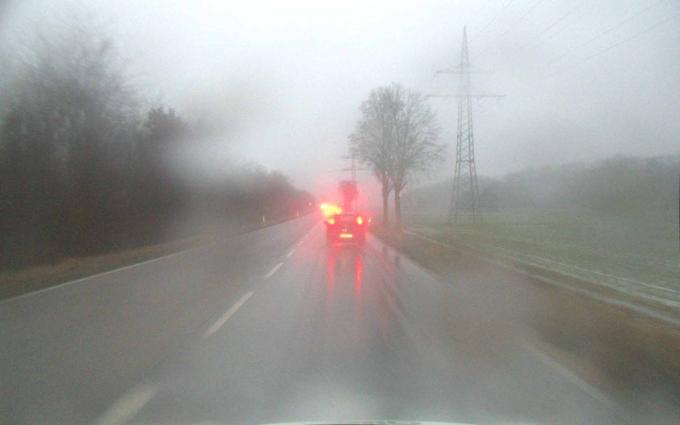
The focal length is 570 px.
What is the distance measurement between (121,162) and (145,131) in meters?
4.85

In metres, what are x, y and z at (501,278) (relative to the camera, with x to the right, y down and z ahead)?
(3.44, 1.45, 12.60)

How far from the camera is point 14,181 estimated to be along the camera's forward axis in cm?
1945

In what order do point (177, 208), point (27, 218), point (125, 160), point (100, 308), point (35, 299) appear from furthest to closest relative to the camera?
point (177, 208) > point (125, 160) > point (27, 218) > point (35, 299) > point (100, 308)

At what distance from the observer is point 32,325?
297 inches

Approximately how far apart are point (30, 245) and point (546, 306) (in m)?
18.5

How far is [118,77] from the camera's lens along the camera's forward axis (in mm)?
25255

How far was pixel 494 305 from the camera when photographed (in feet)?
32.0

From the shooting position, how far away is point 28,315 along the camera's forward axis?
831cm

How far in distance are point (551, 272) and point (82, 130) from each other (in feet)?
72.3

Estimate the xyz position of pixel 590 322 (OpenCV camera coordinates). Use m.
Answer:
(3.33, 1.47, 7.77)

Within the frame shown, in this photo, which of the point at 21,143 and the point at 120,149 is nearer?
the point at 21,143

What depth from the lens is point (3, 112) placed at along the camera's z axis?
78.5ft

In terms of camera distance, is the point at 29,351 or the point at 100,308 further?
the point at 100,308

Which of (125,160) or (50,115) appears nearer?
(50,115)

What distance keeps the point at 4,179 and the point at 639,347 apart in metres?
19.8

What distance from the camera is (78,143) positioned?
2372cm

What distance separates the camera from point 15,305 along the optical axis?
375 inches

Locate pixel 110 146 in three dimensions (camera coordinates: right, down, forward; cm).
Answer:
(-1136, -291, 2762)

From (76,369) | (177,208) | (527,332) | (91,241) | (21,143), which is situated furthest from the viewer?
(177,208)

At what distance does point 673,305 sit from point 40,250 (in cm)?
2188

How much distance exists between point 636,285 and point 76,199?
935 inches

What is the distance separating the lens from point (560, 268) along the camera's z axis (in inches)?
1254
